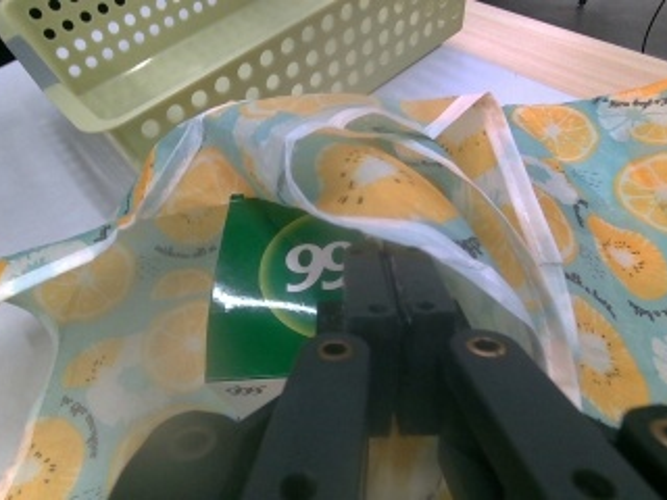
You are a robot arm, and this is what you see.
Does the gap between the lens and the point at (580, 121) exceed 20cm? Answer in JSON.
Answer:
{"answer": true}
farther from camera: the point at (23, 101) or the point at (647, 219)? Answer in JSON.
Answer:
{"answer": "point at (23, 101)"}
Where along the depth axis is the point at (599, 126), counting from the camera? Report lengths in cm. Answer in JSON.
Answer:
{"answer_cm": 26.3}
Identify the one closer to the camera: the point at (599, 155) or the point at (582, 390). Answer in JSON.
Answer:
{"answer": "point at (582, 390)"}
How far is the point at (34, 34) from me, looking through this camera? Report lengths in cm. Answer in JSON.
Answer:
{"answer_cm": 32.9}
